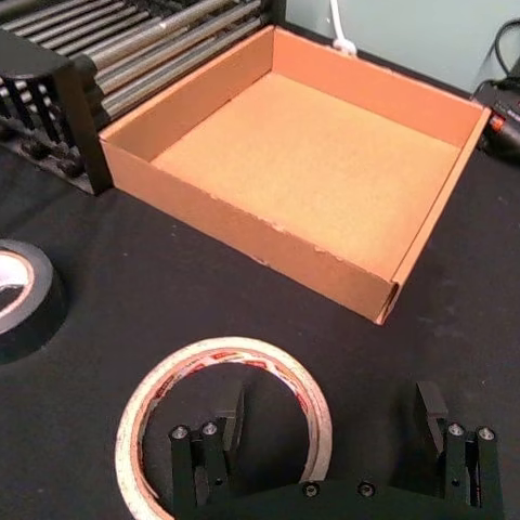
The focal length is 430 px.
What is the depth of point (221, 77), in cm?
32.9
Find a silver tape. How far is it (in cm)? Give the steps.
Location: (41, 310)
Opposite edges: (16, 241), (16, 359)
Apparent size = 359 − 241 = 118 px
Actual size ≈ 6.0 cm
Depth = focal length × actual size / apparent size = 430 × 6.0 / 118 = 21.9 cm
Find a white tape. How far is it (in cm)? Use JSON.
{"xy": [221, 352], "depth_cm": 21.5}
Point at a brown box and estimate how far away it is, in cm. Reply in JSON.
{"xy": [236, 223], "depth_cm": 24.1}
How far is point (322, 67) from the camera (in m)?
0.366
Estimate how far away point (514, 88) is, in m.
0.332
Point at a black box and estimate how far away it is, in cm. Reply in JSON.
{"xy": [30, 76], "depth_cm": 20.1}
